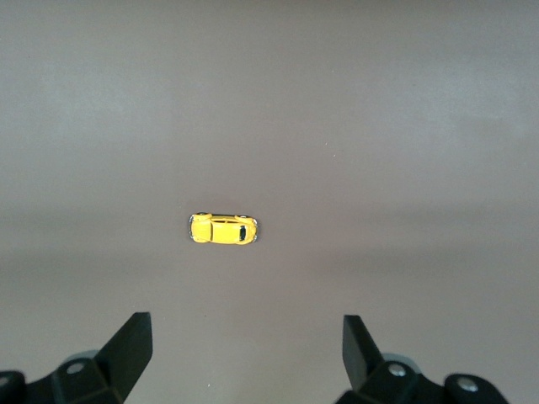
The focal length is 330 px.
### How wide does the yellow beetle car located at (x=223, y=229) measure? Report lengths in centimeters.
about 4.7 cm

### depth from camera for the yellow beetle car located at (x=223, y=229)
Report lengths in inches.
about 20.4 in

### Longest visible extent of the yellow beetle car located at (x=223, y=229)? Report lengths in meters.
about 0.111 m

